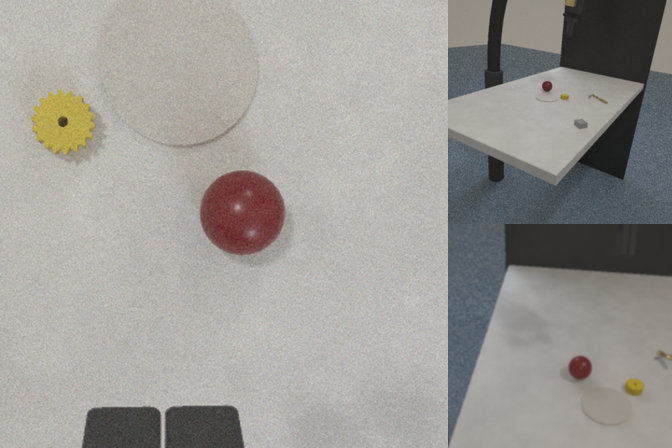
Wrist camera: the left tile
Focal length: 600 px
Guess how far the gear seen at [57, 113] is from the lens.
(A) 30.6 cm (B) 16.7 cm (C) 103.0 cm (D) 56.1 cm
A
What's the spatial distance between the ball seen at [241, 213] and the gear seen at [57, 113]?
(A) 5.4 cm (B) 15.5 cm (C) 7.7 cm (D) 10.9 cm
D
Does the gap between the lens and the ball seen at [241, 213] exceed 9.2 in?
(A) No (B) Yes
B
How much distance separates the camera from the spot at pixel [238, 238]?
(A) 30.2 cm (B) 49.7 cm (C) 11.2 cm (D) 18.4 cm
A
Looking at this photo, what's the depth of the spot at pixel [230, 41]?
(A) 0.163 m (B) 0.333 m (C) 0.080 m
B
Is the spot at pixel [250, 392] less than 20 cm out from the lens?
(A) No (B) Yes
A
